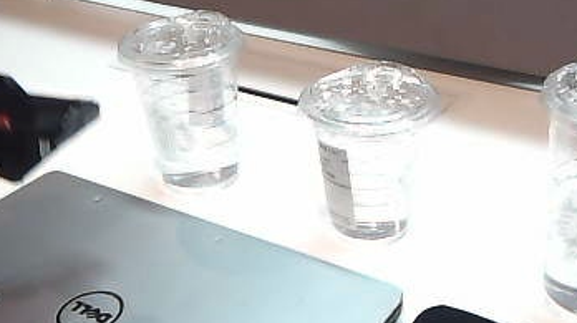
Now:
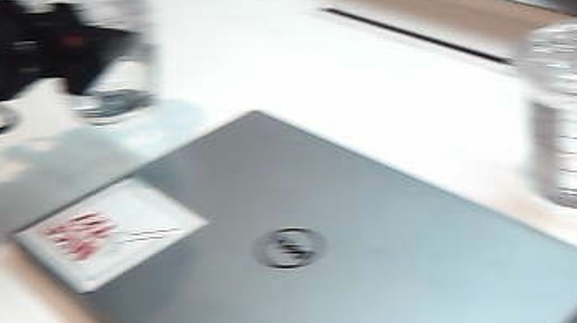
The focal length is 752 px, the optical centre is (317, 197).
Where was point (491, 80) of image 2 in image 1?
[288, 122]
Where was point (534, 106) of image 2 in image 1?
[319, 148]
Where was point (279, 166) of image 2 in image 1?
[77, 228]
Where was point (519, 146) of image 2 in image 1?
[318, 185]
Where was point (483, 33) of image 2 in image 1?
[281, 78]
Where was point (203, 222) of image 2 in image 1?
out of view
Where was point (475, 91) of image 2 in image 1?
[275, 135]
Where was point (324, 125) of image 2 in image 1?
[127, 180]
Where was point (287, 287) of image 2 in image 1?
out of view
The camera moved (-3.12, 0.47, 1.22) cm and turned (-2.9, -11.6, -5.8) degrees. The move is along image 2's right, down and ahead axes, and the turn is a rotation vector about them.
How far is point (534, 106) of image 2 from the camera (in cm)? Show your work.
Match in image 1: (319, 148)
Lens distortion: small
Corrected for the turn = (319, 148) rotated by (2.9, 11.6, 5.8) degrees = (481, 116)
Disparity in x = 481 - 534 = -53 px
Pixels from centre = 481 - 317 = 164 px
Depth = (focal length * move right - pixels from centre * move ahead) / disparity = (752 * (-3.12) - 164 * 1.22) / (-53) = (-2346.24 - 200.08) / (-53) = -2546.32 / (-53) = 48.0 cm
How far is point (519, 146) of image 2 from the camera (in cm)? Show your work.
Match in image 1: (318, 185)
Lens distortion: small
Corrected for the turn = (318, 185) rotated by (2.9, 11.6, 5.8) degrees = (476, 154)
Disparity in x = 476 - 519 = -43 px
Pixels from centre = 476 - 317 = 159 px
Depth = (focal length * move right - pixels from centre * move ahead) / disparity = (752 * (-3.12) - 159 * 1.22) / (-43) = (-2346.24 - 193.98) / (-43) = -2540.22 / (-43) = 59.1 cm
